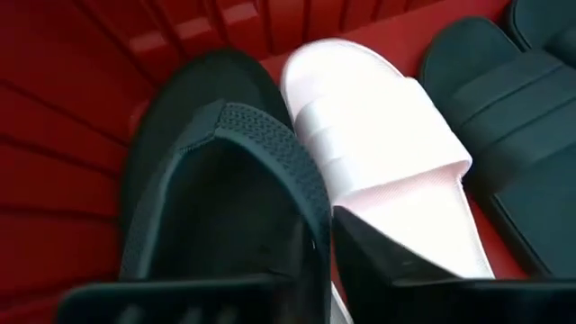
please estimate depth for the pink slide at (378, 135)
(1) 0.105 m
(2) 0.176 m
-> (2)
Is distance camera to the point at (481, 190) smaller than 0.5 m?
(1) Yes
(2) No
-> (1)
Which is nearer to the camera, would you say: the point at (150, 233) or the point at (381, 64)?
(1) the point at (381, 64)
(2) the point at (150, 233)
-> (2)
Tell me how far into the scene the point at (305, 138) sits, measured from the camera.
(1) 0.104 m
(2) 0.191 m
(3) 0.031 m
(4) 0.057 m
-> (2)
Is the point at (219, 67) nearer to the camera than the point at (375, 22), or the other way round?
(1) the point at (375, 22)
(2) the point at (219, 67)
-> (2)
How far back from the lens is the point at (488, 235)?
(1) 0.096 m
(2) 0.210 m
-> (2)
I want to know how far the point at (219, 67) is from the pink slide at (378, 135).
(1) 0.064 m
(2) 0.111 m
-> (2)
Estimate the real-world distance between the point at (150, 233) and the point at (375, 22).
(1) 0.241 m
(2) 0.117 m
-> (1)
